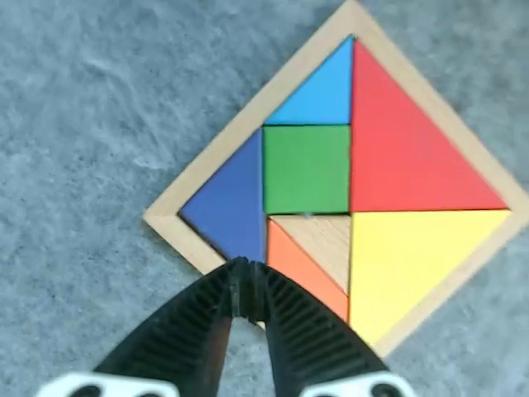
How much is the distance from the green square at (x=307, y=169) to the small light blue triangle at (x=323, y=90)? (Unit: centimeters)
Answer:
About 3.2 centimeters apart.
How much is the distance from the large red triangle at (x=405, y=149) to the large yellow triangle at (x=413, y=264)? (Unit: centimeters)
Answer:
About 4.9 centimeters apart.
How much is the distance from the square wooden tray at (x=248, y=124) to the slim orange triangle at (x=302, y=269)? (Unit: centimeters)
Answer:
About 6.4 centimeters apart.
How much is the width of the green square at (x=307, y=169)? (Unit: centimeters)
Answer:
Somewhere near 3.5 centimeters.
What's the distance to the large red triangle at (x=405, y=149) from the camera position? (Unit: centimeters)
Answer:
The large red triangle at (x=405, y=149) sits about 15.3 centimeters away.
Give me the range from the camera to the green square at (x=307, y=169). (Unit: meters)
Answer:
Approximately 0.152 meters.
